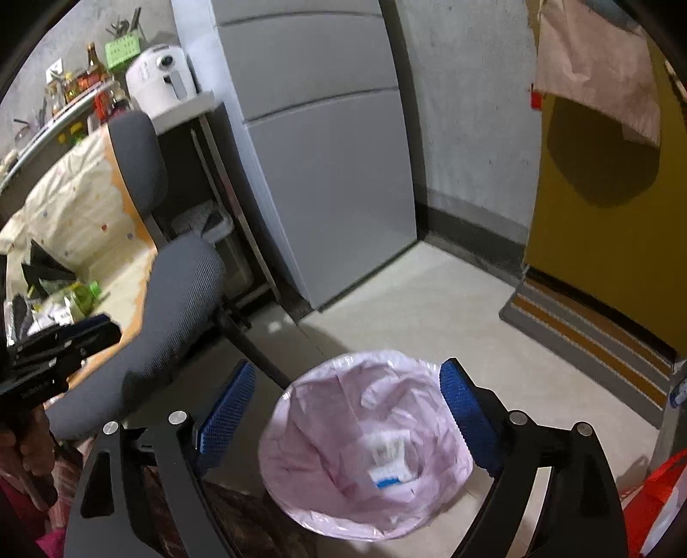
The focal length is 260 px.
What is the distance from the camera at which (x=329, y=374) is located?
0.385m

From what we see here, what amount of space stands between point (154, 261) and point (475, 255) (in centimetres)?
98.8

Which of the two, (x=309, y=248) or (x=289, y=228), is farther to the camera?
(x=309, y=248)

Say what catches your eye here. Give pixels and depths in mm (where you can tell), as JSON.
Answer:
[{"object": "striped mat", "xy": [593, 344]}, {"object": "pink liner", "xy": [344, 429], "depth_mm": 439}, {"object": "grey fridge", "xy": [326, 172], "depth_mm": 635}, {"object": "blue strip", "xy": [388, 483], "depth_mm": 377}, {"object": "grey office chair", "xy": [172, 309], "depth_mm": 254}]

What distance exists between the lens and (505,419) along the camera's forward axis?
0.064 metres

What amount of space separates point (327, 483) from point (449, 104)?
1013 millimetres

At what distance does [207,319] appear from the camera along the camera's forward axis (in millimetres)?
263

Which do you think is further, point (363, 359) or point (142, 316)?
point (363, 359)

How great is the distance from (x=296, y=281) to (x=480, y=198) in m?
0.665

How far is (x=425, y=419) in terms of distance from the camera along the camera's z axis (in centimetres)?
37.5

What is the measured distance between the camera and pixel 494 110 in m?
0.524

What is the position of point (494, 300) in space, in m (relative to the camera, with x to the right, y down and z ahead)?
(0.469, 0.023, 0.746)

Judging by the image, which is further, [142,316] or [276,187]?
[276,187]

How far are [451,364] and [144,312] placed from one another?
1.133ft

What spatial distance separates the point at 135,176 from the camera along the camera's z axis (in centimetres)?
38.1

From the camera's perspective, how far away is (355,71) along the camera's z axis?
1.702 feet

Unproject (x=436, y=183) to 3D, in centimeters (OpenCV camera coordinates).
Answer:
(33.0, -40.2, 87.1)

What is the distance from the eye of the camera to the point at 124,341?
9.19 inches
